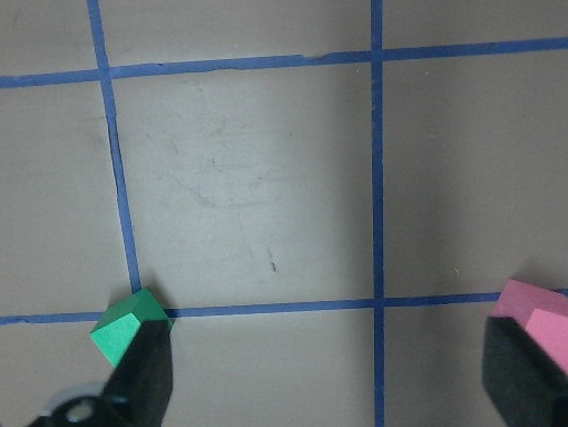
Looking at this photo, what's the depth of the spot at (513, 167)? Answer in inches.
18.5 in
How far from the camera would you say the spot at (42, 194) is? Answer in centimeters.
48.8 cm
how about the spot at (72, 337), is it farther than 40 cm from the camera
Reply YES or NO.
YES
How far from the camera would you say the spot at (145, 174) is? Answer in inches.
18.9 in
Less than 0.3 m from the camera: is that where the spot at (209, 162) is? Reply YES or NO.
NO
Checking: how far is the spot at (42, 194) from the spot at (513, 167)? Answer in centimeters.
43.5 cm
